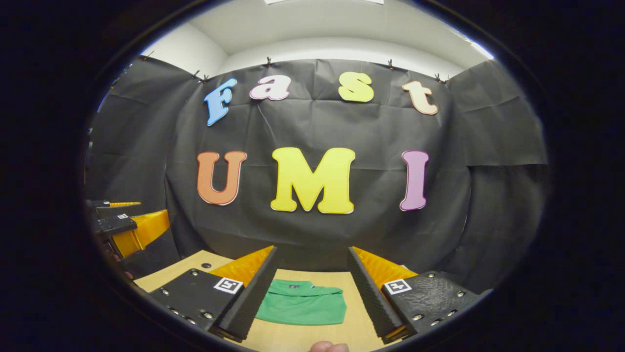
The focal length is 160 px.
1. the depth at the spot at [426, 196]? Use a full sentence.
The depth at the spot at [426, 196] is 59.5cm.
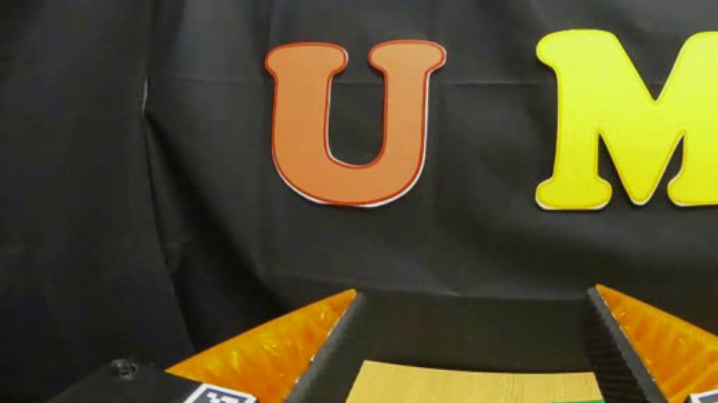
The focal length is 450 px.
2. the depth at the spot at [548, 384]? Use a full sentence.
The depth at the spot at [548, 384] is 60.3cm.
